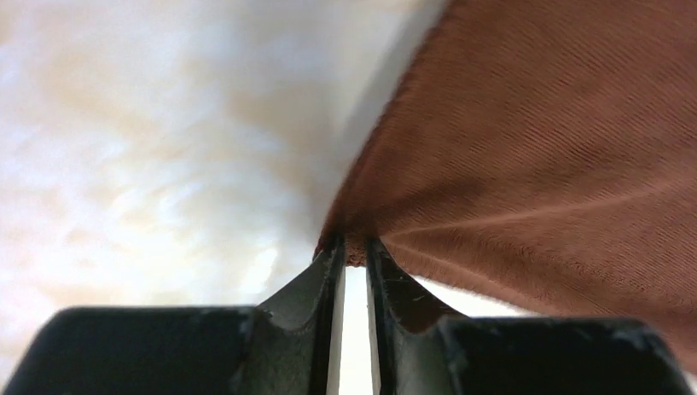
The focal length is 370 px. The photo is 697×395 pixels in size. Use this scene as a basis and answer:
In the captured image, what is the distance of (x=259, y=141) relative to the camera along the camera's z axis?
0.420 ft

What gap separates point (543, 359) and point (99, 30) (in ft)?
0.443

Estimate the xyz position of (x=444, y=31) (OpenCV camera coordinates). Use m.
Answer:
(0.028, -0.048, 0.105)

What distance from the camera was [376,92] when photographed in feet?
0.383

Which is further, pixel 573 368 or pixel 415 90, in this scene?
pixel 415 90

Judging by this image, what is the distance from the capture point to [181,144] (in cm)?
13.0

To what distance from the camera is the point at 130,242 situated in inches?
6.20

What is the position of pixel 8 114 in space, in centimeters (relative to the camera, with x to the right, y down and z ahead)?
(-11.5, -2.8, 12.5)

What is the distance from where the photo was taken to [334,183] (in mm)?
137

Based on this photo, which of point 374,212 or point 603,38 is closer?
point 603,38

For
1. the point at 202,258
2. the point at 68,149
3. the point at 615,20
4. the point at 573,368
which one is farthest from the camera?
the point at 202,258

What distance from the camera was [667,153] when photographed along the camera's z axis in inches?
4.80

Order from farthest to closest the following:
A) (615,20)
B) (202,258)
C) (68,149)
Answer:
(202,258), (68,149), (615,20)

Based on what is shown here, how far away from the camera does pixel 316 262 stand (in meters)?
0.114

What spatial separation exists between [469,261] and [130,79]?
141 millimetres

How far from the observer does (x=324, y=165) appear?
0.133 meters

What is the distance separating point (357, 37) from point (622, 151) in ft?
0.317

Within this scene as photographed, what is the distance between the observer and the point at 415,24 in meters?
0.105

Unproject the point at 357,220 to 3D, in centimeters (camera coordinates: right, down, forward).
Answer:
(0.3, 0.9, 14.3)

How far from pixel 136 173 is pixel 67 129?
2.5 centimetres

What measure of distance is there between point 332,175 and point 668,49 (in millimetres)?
109

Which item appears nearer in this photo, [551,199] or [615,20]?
[615,20]
